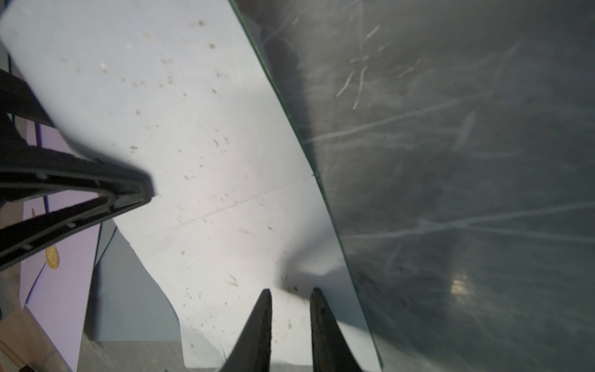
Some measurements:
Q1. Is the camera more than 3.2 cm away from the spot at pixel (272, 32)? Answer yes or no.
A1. yes

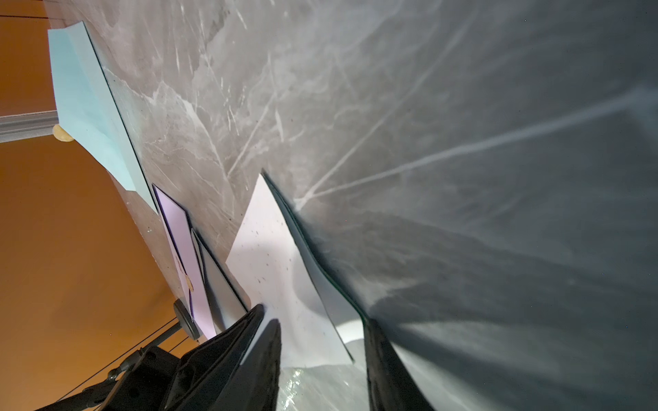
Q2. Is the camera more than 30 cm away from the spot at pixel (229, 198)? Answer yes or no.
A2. no

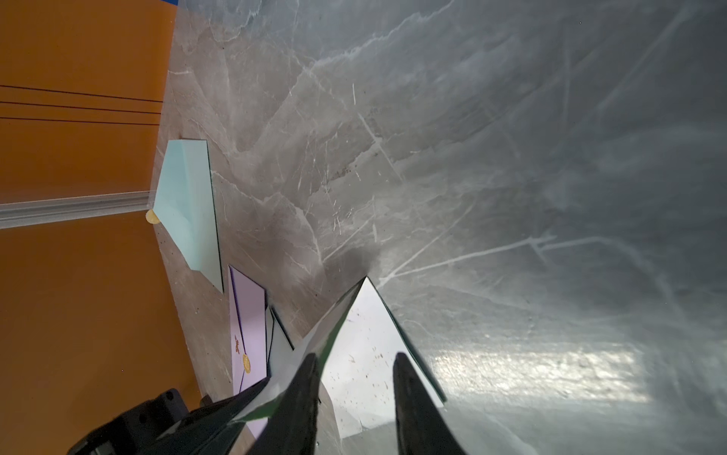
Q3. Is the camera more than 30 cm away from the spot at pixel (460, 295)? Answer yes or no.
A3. no

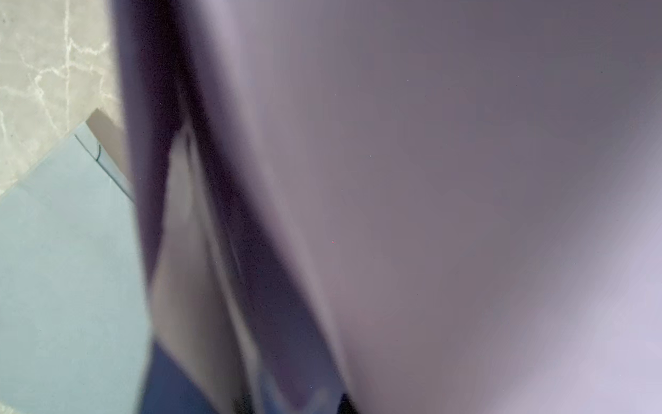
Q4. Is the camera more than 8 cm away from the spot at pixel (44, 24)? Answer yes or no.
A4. yes

